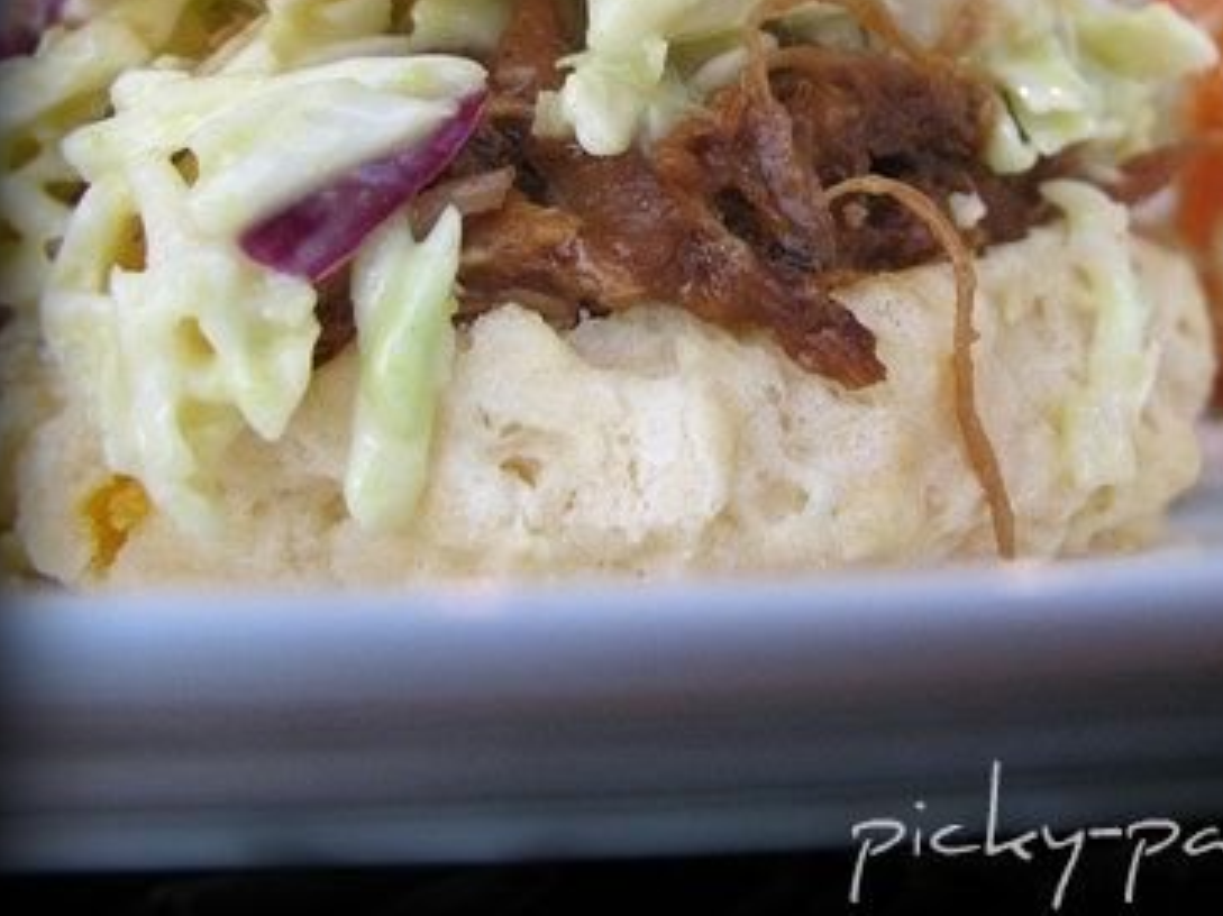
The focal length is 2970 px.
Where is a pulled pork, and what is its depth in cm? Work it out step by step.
Location: (746, 193)
Opposite edges: (328, 281), (1157, 186)
Apparent size = sqrt((1157 - 328)^2 + (281 - 186)^2) = 834 px
Real size: about 5.4 cm
Depth = focal length * real size / apparent size = 2970 * 5.4 / 834 = 19.2 cm
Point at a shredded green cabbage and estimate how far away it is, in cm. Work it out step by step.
Location: (399, 365)
Opposite edges: (379, 527), (405, 220)
Apparent size = sqrt((405 - 379)^2 + (527 - 220)^2) = 308 px
Real size: about 1.9 cm
Depth = focal length * real size / apparent size = 2970 * 1.9 / 308 = 18.3 cm
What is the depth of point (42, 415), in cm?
20.4
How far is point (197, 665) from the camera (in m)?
0.153
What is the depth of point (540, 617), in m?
0.153
